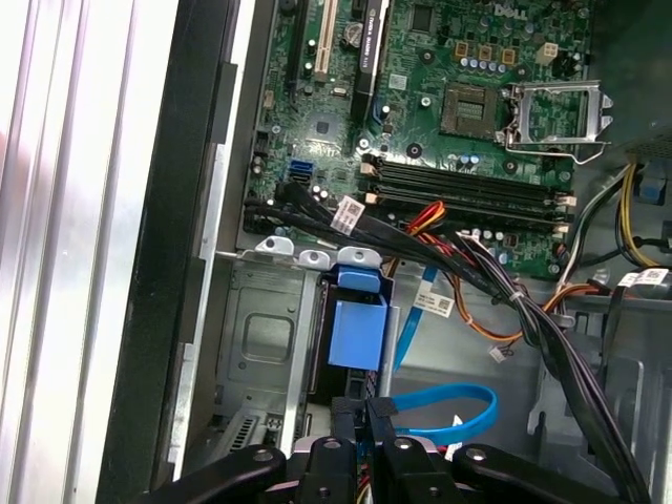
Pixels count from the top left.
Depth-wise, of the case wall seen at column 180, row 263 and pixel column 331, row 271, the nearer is the case wall seen at column 180, row 263.
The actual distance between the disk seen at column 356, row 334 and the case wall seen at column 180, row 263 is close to 0.073 m.
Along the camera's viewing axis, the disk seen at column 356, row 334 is 0.169 m out.
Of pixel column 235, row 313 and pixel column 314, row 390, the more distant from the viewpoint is pixel column 235, row 313.
